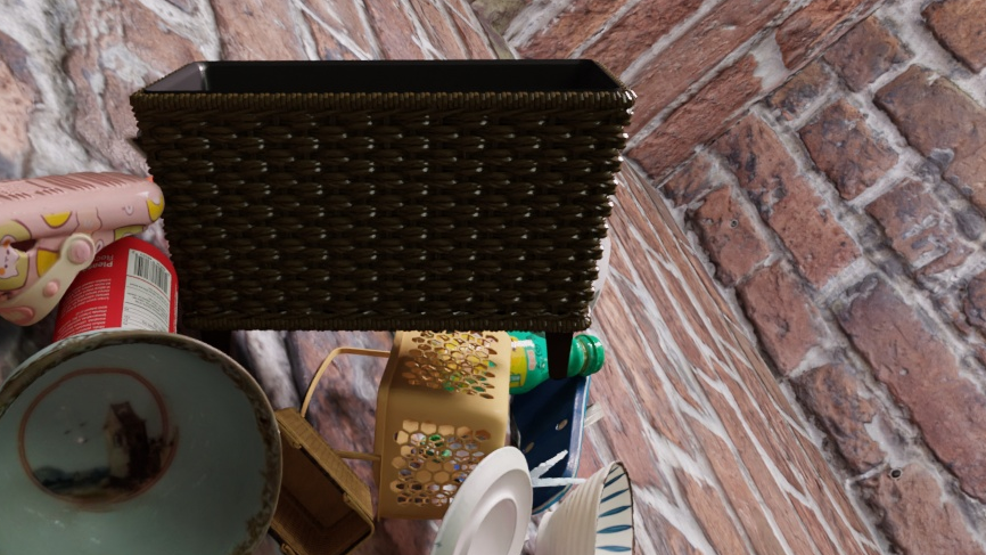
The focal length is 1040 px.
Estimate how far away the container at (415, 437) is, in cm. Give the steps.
Edges: (300, 414), (509, 414)
Physical span ≈ 17.5 cm
Span in the image = 509 − 300 = 209 px
Depth = focal length × physical span / span in the image = 1040 × 17.5 / 209 = 87.1 cm
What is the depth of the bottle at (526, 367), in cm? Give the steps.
Edges: (404, 366), (601, 366)
Physical span ≈ 20.2 cm
Span in the image = 601 − 404 = 197 px
Depth = focal length × physical span / span in the image = 1040 × 20.2 / 197 = 106.6 cm
